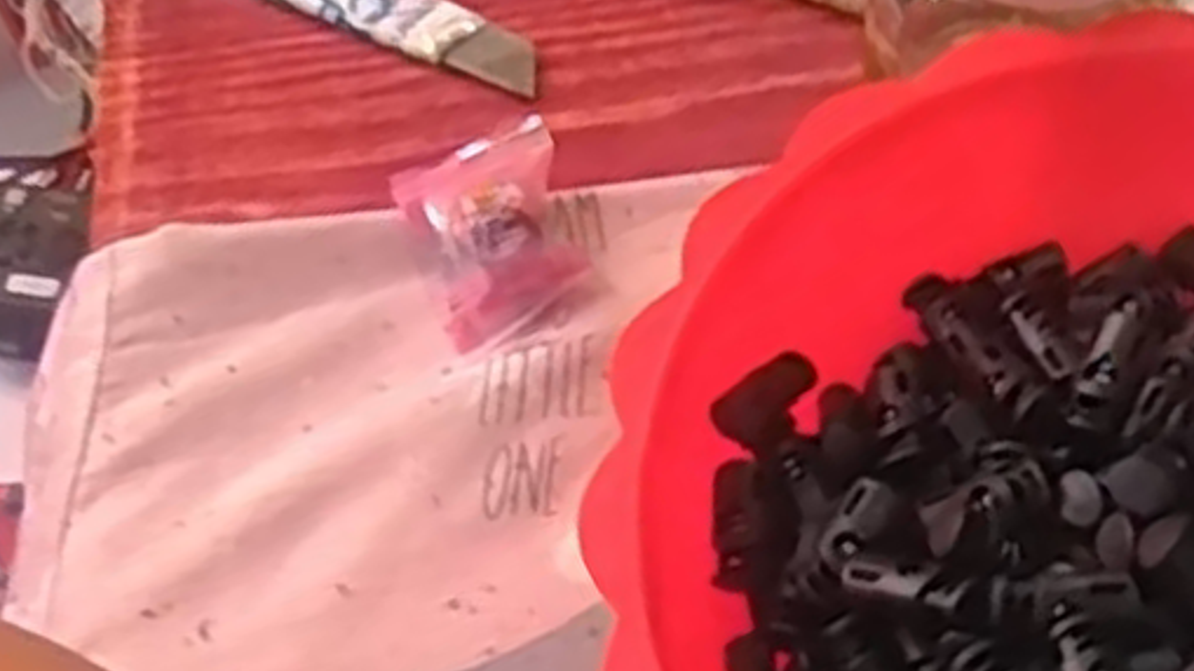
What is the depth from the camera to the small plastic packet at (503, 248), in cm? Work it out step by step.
Edge pixels: (464, 146), (536, 324)
Real size across the view: about 4.9 cm
Size in the image = sqrt((536 - 464)^2 + (324 - 146)^2) = 192 px
Focal length: about 1550 px
Distance = focal length * real size / size in the image = 1550 * 4.9 / 192 = 39.6 cm
